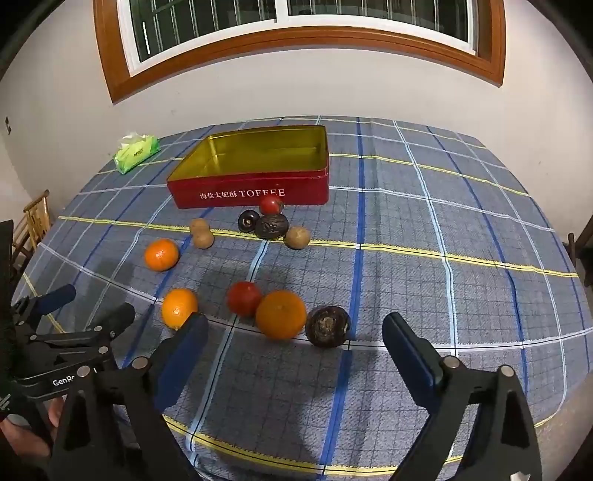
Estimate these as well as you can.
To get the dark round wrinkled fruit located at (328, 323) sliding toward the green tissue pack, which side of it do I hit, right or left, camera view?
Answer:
Right.
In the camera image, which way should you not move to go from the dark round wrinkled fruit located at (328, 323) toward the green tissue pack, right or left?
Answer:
Right.
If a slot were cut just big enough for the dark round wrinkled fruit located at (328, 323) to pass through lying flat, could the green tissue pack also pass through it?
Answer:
No.
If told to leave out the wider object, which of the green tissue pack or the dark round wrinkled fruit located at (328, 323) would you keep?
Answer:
The dark round wrinkled fruit.
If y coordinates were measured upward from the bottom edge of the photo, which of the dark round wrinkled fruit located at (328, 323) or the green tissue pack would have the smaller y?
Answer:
The dark round wrinkled fruit.
